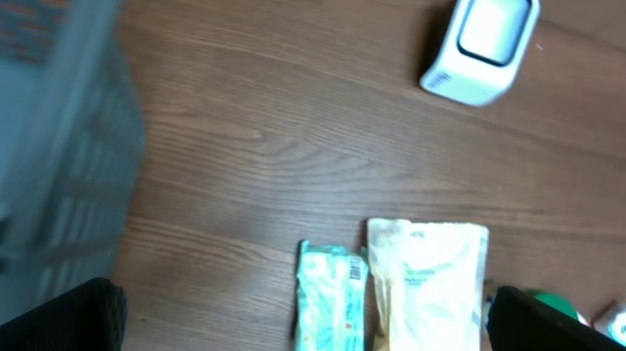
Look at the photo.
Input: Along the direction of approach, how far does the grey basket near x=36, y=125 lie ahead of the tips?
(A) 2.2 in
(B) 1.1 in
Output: A
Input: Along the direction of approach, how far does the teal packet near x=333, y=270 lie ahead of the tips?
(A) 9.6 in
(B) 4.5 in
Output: A
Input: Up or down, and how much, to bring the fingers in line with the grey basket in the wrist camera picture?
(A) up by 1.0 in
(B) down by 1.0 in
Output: A
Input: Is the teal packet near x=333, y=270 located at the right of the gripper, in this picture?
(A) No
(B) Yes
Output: B
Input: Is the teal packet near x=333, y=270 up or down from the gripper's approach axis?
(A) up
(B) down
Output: B
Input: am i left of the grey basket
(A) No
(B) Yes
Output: A
